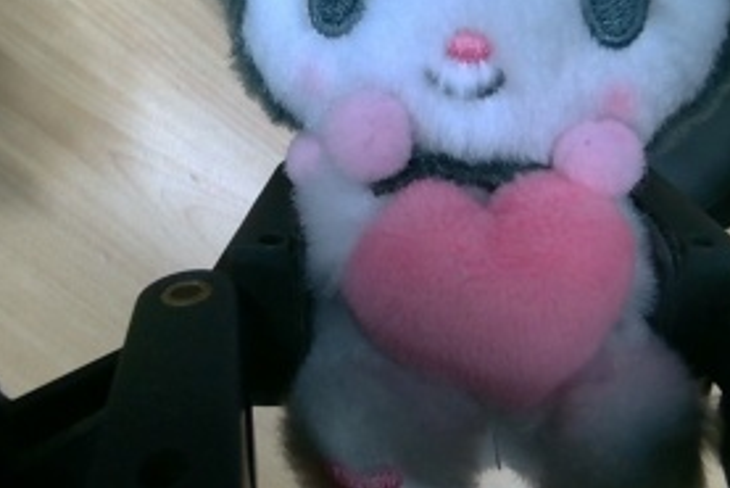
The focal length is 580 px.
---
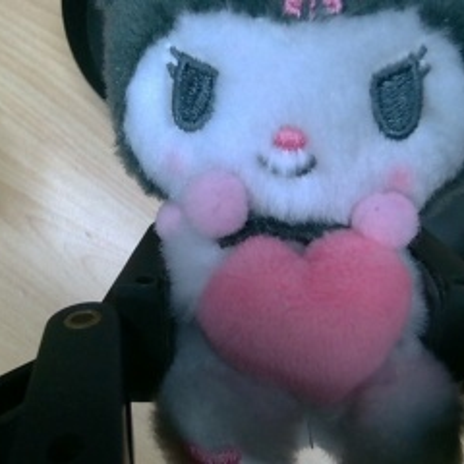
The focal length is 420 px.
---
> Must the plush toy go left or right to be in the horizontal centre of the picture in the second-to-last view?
Left
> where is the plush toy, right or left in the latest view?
Right
